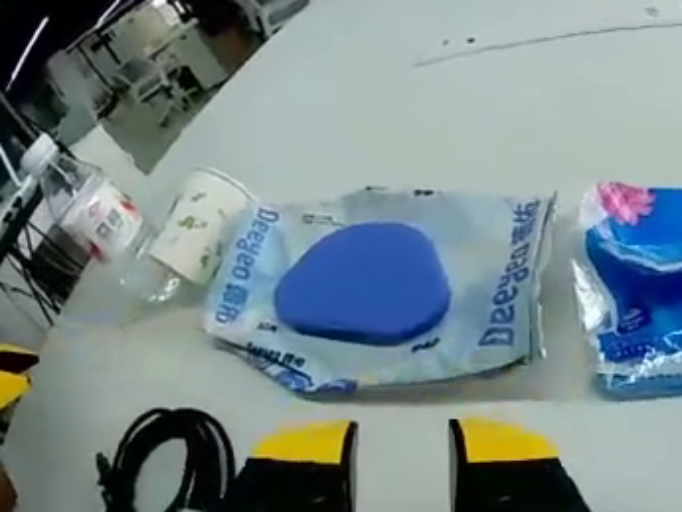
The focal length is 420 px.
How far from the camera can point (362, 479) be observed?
0.169 m

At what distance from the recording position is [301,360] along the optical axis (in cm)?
22.2

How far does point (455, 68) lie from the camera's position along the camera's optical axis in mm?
355

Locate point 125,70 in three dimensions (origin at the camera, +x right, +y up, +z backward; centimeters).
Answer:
(-247.1, 200.3, -387.6)

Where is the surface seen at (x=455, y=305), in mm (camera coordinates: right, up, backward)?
(53, -23, -189)

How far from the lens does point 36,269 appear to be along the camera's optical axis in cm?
139.1

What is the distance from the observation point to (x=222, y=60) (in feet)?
11.491

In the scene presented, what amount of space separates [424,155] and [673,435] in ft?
0.791

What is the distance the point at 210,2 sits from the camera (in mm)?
2938

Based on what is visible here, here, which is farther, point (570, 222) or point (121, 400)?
point (121, 400)

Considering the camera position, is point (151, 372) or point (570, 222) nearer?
point (570, 222)

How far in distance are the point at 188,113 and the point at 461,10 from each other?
12.743 feet

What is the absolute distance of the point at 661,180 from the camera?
6.90 inches

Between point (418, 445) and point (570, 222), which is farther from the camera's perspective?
point (570, 222)

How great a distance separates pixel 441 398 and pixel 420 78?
31.2cm

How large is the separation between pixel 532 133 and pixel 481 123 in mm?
45

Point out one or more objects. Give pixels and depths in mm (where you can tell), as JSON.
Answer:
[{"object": "long flat strip", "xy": [560, 28], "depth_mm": 315}, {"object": "cable", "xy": [163, 463]}]

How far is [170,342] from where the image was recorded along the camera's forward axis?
12.01 inches
